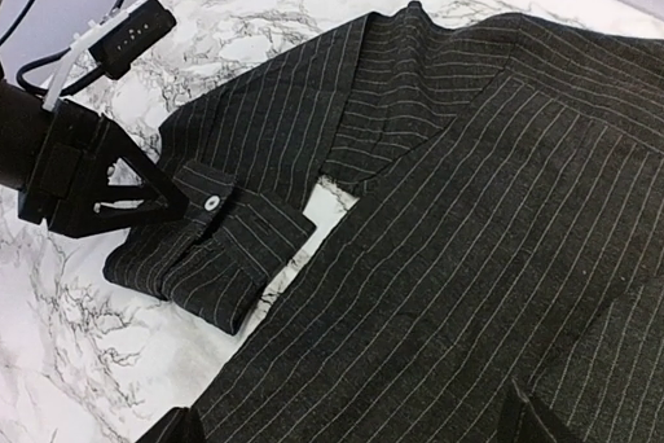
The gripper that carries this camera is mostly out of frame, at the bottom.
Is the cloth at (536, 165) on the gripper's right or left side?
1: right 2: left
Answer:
1
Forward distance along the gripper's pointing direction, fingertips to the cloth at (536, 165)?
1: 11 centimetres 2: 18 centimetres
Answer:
2
